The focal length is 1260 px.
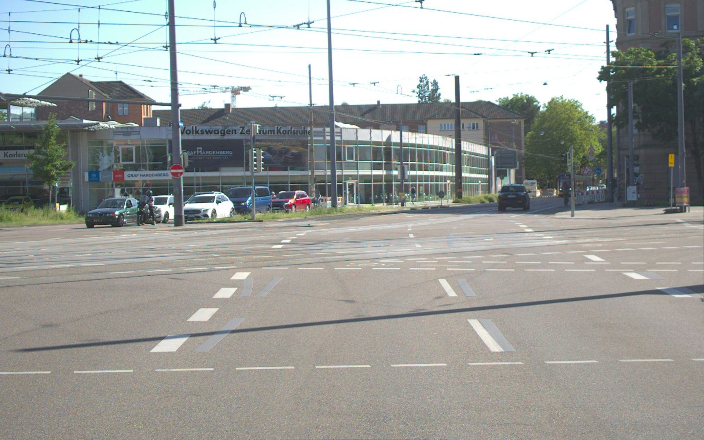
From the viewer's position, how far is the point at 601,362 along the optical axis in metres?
11.5

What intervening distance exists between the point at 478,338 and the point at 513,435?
5.36 meters

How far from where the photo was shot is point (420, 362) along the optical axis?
11591 mm

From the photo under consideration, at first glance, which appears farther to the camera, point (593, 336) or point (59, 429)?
point (593, 336)

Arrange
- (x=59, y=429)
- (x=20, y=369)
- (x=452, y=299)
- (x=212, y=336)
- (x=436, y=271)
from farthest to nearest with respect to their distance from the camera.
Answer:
1. (x=436, y=271)
2. (x=452, y=299)
3. (x=212, y=336)
4. (x=20, y=369)
5. (x=59, y=429)

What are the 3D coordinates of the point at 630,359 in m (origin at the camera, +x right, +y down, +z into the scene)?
(2.64, 1.35, 11.82)

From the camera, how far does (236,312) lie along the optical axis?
16303 millimetres

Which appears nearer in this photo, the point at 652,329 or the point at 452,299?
the point at 652,329

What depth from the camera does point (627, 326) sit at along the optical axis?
14631 mm

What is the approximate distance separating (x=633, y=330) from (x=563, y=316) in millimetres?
1517

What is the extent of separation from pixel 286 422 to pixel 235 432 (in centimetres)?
48

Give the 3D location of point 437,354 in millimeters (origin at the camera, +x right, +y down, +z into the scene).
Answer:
(850, 1337, 12134)

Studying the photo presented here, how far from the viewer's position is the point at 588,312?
52.9 feet

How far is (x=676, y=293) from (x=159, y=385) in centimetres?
1054

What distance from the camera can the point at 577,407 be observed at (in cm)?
921

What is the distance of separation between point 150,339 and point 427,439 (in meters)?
6.06

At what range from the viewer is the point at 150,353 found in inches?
488

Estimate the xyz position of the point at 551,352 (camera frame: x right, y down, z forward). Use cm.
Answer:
(198, 134, 1233)

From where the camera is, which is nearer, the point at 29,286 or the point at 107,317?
the point at 107,317

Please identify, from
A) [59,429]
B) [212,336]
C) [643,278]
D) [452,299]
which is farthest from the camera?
[643,278]

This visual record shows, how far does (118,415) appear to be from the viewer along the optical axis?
28.9 ft

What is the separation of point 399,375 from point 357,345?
2170 mm

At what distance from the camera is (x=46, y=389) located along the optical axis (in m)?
10.0
